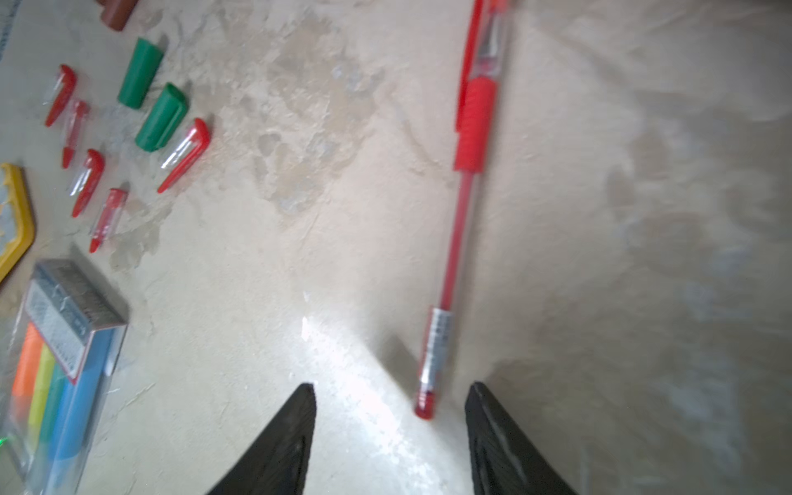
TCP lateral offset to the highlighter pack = left by 8.2 inches
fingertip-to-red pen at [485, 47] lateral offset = right by 1.4 inches
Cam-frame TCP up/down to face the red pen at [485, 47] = up
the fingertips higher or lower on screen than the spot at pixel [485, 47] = lower
